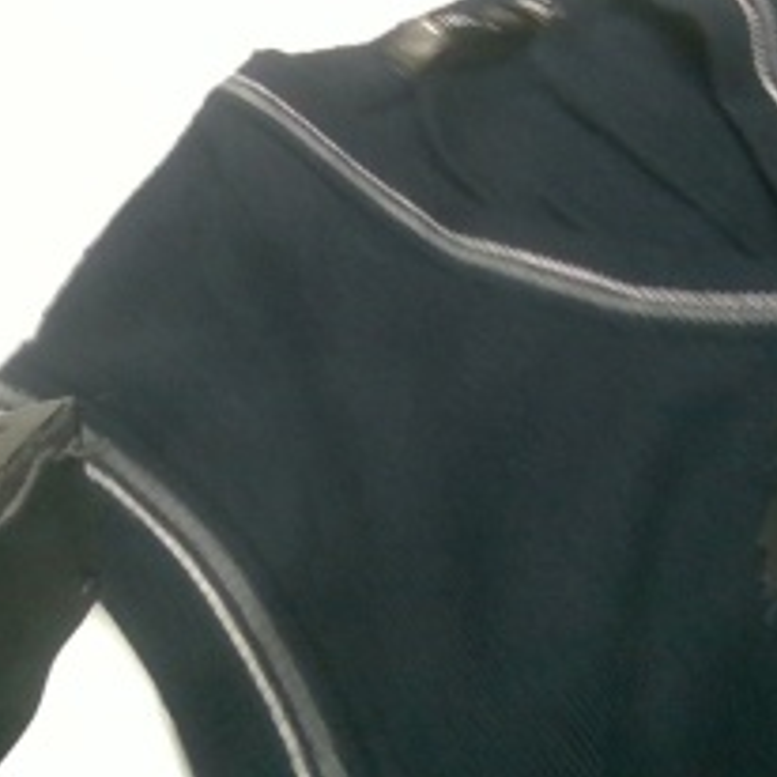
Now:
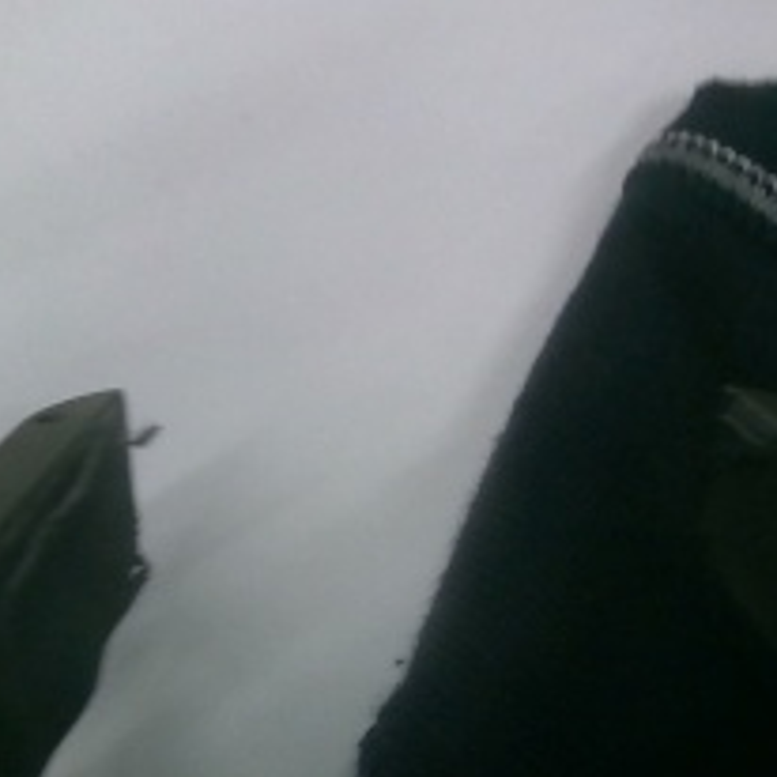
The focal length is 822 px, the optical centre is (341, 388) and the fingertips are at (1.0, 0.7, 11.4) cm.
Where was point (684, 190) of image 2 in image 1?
[231, 108]
